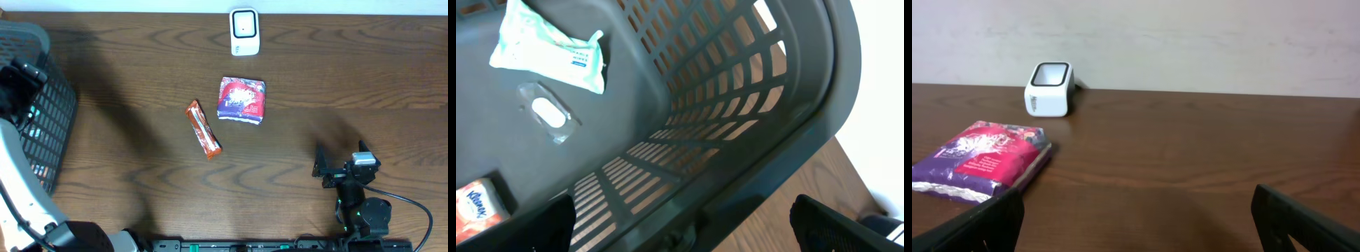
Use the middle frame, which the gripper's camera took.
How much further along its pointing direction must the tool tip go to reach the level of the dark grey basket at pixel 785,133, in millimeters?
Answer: 32 mm
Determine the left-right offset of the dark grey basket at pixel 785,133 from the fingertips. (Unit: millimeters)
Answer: Right by 54 mm
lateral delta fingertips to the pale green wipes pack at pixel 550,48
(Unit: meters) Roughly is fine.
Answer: Left by 0.17 m
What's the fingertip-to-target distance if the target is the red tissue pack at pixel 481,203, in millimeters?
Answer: 283 mm
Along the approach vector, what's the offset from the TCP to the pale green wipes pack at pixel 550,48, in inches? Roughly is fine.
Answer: 9 in
